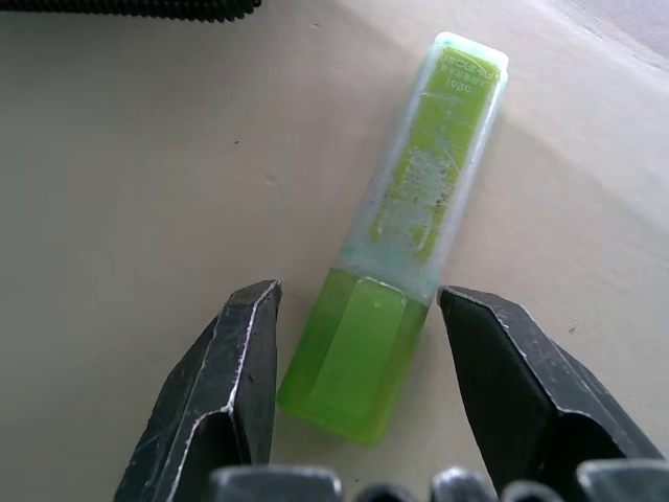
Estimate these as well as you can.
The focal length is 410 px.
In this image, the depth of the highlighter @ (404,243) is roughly 9.6 cm.
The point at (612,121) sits 13.4 cm from the camera.
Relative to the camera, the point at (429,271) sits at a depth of 9.6 cm.
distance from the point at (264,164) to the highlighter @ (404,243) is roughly 4.5 cm
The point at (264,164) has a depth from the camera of 11.4 cm.
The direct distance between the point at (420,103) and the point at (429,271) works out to 4.4 cm.
